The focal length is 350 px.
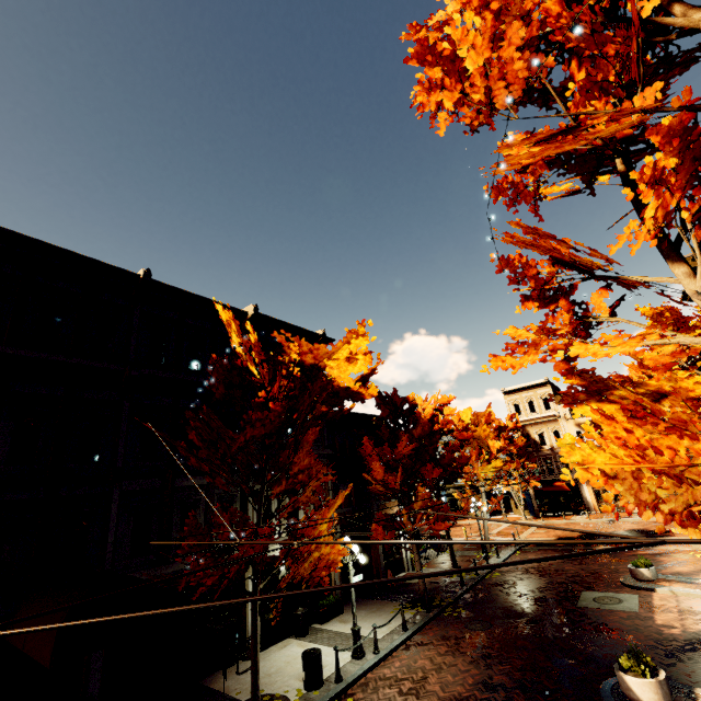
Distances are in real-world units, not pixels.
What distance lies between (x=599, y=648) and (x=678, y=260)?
40.0 feet

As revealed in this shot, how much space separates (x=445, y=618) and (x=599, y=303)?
14276 mm

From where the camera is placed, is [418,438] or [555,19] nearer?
[555,19]

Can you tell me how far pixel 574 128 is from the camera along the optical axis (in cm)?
515

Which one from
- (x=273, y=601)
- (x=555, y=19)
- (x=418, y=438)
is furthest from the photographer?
(x=418, y=438)

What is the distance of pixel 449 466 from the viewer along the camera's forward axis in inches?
705

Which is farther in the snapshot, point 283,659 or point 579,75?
point 283,659

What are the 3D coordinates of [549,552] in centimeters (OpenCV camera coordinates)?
(1316, 1338, 2320)

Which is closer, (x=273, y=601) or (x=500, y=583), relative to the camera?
(x=273, y=601)

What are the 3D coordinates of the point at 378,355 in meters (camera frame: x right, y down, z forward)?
(0.83, 0.15, 10.41)

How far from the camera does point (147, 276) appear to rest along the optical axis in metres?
14.0

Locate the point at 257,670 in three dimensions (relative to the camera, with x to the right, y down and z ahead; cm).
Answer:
(-258, 895, 979)

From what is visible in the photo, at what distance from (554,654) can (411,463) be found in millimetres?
8225

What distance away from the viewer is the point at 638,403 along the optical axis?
6754 millimetres

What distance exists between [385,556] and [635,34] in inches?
935

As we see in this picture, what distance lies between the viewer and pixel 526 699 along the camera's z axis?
29.8 ft

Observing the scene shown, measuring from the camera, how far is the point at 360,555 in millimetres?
12773

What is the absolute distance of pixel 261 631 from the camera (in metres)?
13.6

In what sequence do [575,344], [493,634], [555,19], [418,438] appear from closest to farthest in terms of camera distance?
[555,19] < [575,344] < [493,634] < [418,438]

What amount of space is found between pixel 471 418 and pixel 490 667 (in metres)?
16.8

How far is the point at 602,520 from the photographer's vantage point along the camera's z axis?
3142cm

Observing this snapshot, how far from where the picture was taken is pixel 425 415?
17953 mm

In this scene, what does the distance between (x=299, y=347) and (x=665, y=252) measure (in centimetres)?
831
